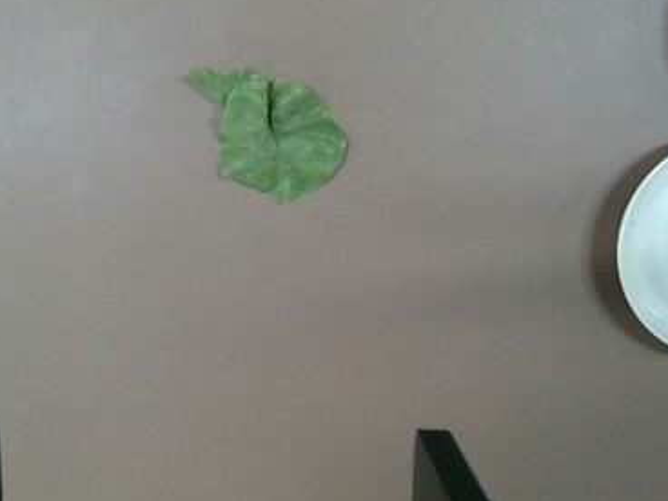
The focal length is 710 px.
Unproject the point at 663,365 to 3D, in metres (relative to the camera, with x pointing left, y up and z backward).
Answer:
(-0.297, -0.103, -0.686)

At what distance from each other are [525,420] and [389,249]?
204 millimetres

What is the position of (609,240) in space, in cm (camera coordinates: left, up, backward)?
(-24.4, 1.1, -66.2)

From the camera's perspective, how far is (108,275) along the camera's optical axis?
626 millimetres

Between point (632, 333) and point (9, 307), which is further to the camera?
point (632, 333)

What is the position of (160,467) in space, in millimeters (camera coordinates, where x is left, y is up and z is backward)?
(163, -203, -660)

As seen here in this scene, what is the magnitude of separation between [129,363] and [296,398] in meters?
0.157

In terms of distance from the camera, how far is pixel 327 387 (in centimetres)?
66.1

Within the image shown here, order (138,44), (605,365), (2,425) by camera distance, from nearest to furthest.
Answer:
(138,44)
(2,425)
(605,365)

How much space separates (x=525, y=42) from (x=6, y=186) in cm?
47.9

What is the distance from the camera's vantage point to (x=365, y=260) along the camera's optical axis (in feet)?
2.116

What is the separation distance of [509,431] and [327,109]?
340 millimetres

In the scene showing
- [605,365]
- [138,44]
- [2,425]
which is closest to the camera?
[138,44]

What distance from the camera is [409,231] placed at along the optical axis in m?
0.644

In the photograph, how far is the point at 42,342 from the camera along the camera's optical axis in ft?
2.068

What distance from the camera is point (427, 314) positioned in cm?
65.8

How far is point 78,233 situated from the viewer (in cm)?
61.7

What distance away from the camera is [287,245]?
63.6 cm

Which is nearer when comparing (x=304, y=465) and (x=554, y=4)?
(x=554, y=4)

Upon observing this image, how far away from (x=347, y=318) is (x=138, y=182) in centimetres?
22.5

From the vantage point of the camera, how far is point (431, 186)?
25.16 inches

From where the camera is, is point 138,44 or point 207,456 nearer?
point 138,44

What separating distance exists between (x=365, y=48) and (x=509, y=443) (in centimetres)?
38.5
